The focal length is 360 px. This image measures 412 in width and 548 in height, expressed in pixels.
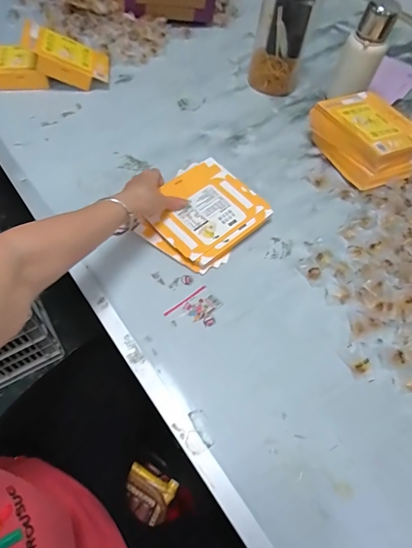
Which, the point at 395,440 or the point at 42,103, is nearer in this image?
the point at 395,440

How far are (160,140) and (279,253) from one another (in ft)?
1.106

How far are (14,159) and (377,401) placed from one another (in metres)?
0.727

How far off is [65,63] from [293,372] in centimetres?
74.7

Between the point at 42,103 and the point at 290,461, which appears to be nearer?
the point at 290,461

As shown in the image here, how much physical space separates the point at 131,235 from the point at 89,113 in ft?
1.115

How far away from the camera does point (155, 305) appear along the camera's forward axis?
1.705 feet

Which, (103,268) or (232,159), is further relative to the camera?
(232,159)

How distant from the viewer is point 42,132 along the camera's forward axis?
697 millimetres

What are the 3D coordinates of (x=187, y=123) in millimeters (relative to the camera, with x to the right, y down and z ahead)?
(-40, -307, 750)

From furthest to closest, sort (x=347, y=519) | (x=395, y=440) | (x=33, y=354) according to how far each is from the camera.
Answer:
(x=33, y=354), (x=395, y=440), (x=347, y=519)

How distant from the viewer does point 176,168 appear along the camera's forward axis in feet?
2.248

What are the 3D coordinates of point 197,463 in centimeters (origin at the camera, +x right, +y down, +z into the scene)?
(-1.1, 22.8, 41.0)

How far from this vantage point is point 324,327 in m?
0.525

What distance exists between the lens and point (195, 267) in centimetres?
55.6

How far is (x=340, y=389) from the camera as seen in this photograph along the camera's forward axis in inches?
18.84

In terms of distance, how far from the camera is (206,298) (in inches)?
21.17

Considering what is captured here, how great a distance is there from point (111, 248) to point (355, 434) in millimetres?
437

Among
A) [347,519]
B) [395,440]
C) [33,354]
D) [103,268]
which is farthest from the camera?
[33,354]

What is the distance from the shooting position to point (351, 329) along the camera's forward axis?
1.706ft

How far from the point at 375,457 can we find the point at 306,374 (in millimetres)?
125

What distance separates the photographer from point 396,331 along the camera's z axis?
1.718ft

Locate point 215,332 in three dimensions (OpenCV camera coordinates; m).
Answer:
(0.012, 0.085, 0.510)
